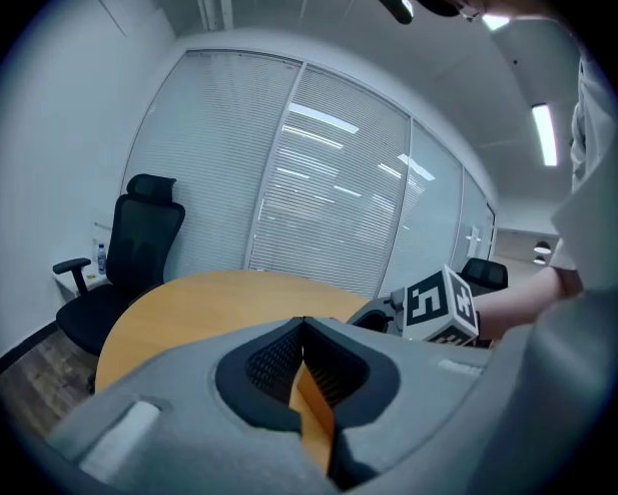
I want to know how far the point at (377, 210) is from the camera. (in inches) Looks like 45.1 inches.
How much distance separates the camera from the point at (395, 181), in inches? 45.2 inches.
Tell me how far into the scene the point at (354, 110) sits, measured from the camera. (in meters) It's 0.959 meters away.
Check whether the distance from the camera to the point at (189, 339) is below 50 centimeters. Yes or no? yes
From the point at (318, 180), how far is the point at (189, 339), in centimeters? The distance is about 105.5 centimeters.
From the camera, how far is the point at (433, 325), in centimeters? Estimated at 10.5 centimeters.
